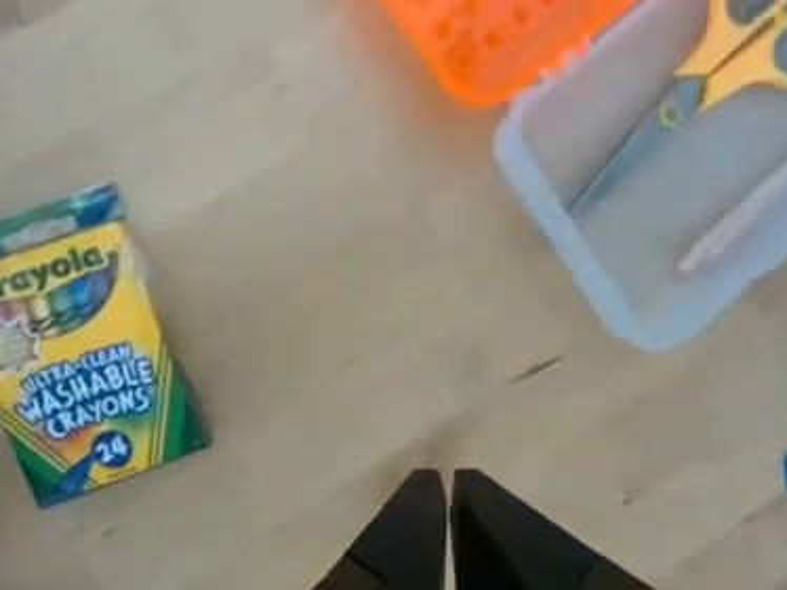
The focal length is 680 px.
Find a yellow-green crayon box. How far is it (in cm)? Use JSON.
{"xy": [78, 342], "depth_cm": 25.7}
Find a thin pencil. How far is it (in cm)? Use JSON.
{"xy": [771, 186], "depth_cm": 34.0}
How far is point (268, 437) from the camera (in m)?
0.31
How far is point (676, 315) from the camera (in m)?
0.34
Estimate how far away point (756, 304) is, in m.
0.35
